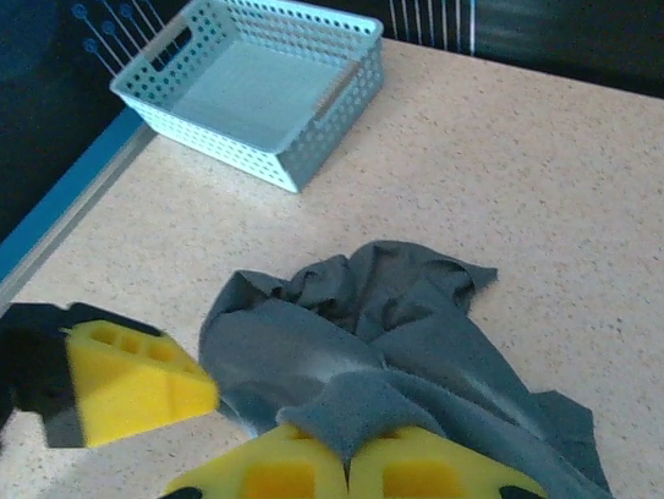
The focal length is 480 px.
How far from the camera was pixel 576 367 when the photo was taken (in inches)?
15.28

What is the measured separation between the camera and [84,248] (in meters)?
0.600

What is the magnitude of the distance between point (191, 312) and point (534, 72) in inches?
18.61

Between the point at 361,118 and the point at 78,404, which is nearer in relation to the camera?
the point at 78,404

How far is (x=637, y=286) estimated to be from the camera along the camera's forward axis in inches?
15.98

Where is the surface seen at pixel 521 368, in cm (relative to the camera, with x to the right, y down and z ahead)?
(16.0, 10.1, 39.9)

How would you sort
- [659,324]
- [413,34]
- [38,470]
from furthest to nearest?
[413,34] → [38,470] → [659,324]

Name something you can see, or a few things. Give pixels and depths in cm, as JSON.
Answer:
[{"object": "t-shirt", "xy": [413, 325], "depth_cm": 39.9}]

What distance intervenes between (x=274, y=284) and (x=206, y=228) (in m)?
0.164

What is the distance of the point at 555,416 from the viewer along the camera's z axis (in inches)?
13.98

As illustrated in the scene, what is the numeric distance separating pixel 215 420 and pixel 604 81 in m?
0.543

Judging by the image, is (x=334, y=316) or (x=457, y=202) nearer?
(x=334, y=316)

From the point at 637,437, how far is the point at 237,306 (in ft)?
1.114

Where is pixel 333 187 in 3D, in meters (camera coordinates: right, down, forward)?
(0.001, -0.070, 0.544)

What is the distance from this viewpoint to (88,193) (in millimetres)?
693

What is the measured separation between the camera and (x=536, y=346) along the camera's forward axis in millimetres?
405

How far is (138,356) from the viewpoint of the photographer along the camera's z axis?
19.6 cm

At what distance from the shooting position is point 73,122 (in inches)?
26.97
